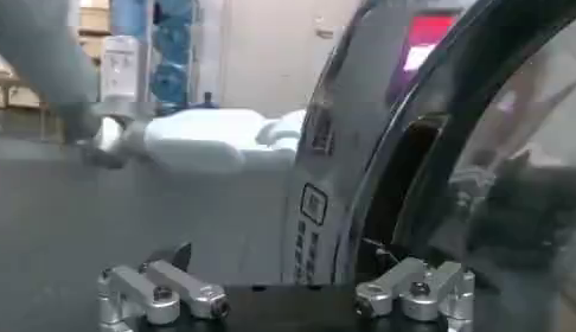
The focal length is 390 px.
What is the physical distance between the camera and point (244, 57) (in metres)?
3.930

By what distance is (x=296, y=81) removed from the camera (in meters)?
4.036

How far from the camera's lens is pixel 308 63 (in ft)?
13.244

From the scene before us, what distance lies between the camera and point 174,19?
3.561m

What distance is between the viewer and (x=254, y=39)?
3.927m

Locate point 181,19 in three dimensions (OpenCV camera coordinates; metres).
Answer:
(-0.995, -1.366, 3.569)

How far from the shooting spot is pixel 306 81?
405.1 cm

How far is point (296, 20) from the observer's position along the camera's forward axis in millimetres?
3973

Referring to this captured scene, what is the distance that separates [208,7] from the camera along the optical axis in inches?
150.93

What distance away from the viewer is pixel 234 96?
395.0cm

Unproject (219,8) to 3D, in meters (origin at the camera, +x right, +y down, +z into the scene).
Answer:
(-0.687, -1.572, 3.852)

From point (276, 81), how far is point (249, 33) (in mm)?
548

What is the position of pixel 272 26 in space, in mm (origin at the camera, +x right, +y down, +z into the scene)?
(-168, -1411, 3941)
